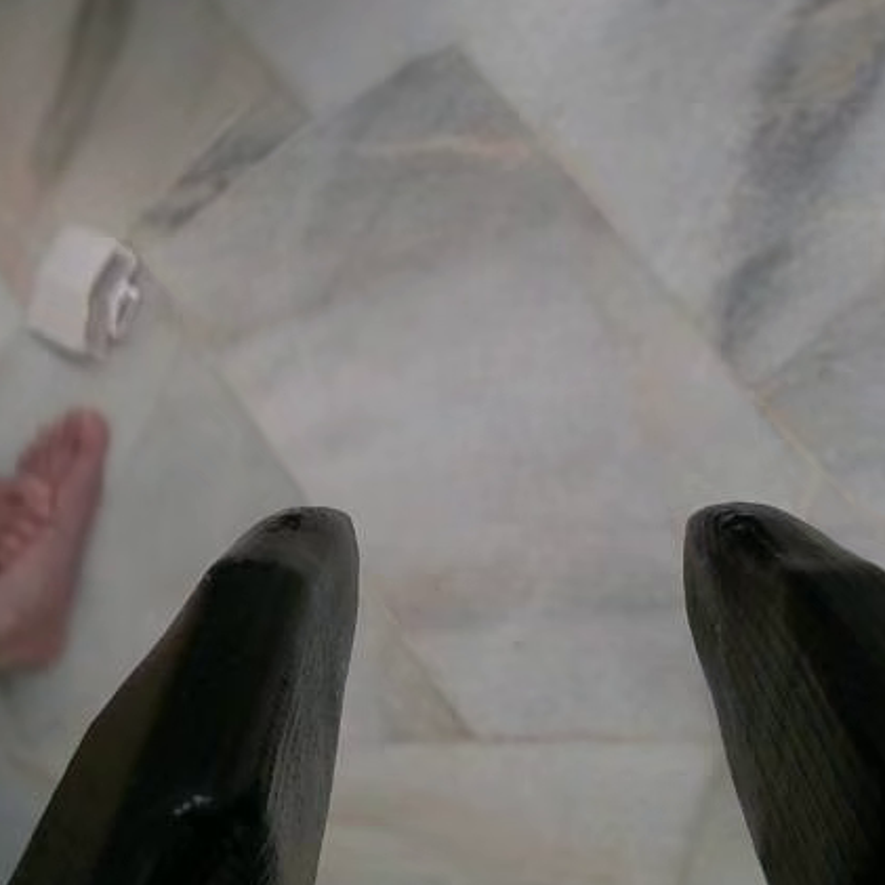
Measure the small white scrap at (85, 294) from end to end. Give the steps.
Actual size ≈ 10.8 cm
Opposite edges: (67, 351), (105, 236)
Size in the image = √((105 − 67)² + (351 − 236)²) = 121 px
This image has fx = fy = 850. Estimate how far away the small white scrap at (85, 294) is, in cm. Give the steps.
Distance = focal length × actual size ÷ size in the image = 850 × 10.8 ÷ 121 = 75.9 cm
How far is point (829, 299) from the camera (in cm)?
59.7
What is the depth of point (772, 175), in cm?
60.8
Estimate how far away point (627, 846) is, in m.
0.635
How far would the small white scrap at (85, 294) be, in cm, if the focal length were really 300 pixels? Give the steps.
Distance = focal length × actual size ÷ size in the image = 300 × 10.8 ÷ 121 = 26.8 cm
